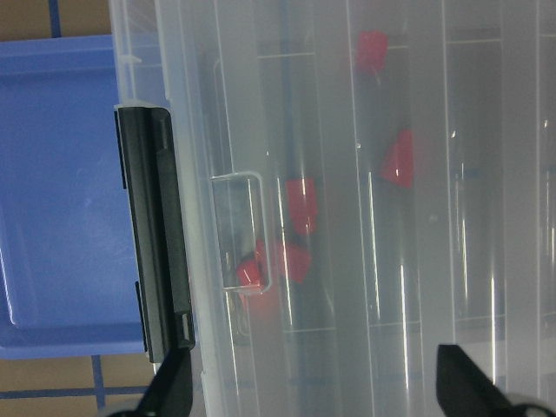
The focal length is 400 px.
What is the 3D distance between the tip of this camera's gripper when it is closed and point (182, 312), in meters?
0.151

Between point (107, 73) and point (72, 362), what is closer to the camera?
point (107, 73)

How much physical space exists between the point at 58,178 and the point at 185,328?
0.837 ft

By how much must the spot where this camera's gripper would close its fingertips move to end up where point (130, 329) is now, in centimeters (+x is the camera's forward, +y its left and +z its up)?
(29.0, 18.0, -7.6)

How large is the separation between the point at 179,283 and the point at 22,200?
10.53 inches

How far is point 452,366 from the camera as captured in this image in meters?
0.131

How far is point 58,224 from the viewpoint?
0.441 metres

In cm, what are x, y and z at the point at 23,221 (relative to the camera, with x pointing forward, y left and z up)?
(44.0, 28.1, -1.3)

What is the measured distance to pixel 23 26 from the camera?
0.413 meters

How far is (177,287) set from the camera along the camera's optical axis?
28.2 cm

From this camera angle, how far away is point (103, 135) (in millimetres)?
429

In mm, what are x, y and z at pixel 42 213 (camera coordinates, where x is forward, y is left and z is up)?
(439, 260, -3)

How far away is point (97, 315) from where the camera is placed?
0.456 metres

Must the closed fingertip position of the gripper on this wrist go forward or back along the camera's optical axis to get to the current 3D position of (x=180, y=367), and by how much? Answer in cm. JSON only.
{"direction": "back", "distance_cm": 2.9}

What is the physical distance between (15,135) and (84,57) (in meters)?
0.115

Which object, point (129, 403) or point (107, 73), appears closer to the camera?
point (107, 73)

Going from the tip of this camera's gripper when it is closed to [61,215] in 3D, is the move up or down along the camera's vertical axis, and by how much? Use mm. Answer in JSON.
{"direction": "up", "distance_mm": 52}

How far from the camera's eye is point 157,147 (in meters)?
0.267

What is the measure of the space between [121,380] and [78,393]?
54 millimetres

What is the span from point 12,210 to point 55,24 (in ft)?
0.664

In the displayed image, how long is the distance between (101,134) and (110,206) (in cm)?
7.8

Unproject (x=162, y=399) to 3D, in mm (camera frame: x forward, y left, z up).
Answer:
(112, 33, -53)

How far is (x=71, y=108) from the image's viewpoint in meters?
0.425

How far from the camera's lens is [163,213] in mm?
274
